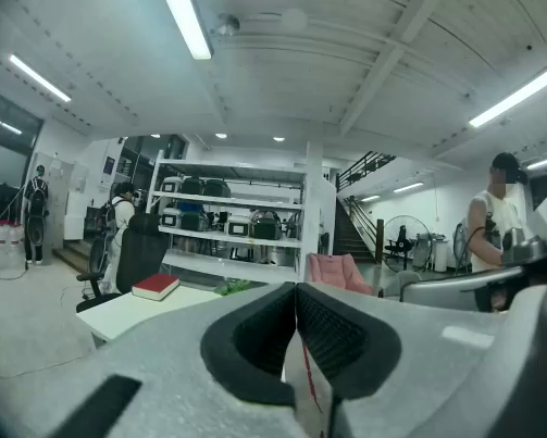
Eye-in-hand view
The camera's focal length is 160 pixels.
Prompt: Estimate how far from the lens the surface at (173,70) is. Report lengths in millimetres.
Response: 1443 millimetres.

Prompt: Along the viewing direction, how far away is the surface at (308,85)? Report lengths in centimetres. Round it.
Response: 164 centimetres.

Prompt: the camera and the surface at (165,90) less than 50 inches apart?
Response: Nope.

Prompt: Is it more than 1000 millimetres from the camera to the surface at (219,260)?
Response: Yep.

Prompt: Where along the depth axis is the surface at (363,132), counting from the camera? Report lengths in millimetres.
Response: 2319 millimetres.

